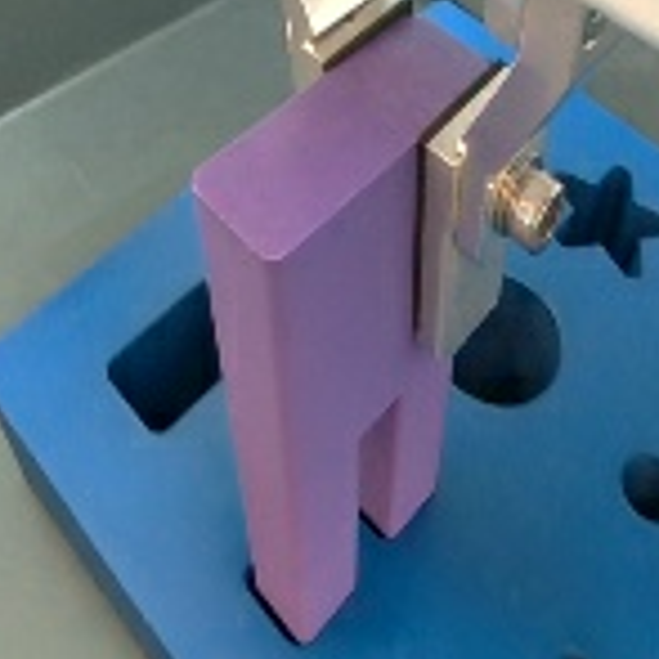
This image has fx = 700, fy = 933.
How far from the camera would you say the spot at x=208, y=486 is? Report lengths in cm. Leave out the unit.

19.8

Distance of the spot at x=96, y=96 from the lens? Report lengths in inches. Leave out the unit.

14.6

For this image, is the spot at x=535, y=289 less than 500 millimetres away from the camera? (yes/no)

Yes

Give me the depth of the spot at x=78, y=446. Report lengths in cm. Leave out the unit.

20.4

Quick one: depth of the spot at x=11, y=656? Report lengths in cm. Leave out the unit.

22.4

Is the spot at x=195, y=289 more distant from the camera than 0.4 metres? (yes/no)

No

